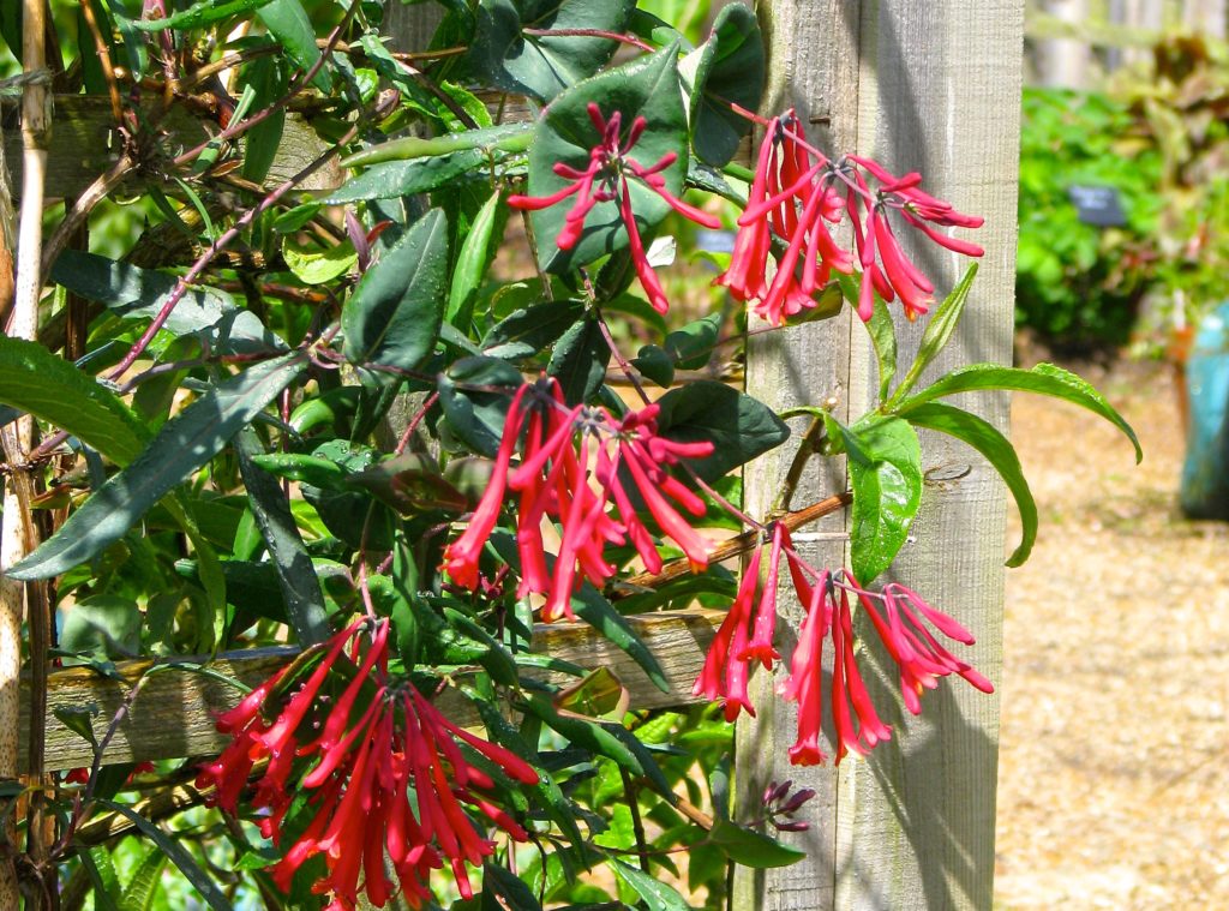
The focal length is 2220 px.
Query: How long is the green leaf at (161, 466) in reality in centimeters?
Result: I'd put the green leaf at (161, 466) at 8.6 centimetres.
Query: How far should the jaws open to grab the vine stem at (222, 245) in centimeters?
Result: I'd say 0.3 centimetres.
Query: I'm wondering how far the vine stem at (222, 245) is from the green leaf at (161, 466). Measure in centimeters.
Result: About 9.2 centimetres apart.
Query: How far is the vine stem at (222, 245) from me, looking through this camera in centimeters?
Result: It's roughly 60.8 centimetres from the lens.
